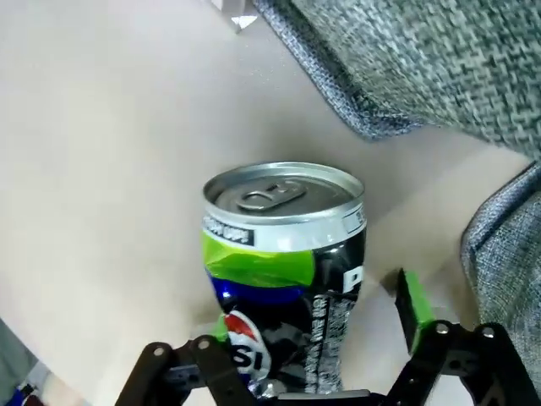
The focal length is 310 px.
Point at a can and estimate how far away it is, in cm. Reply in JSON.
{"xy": [284, 223], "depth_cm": 7.2}
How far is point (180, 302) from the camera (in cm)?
15.3
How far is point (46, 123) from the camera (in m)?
0.119
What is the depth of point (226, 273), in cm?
8.1
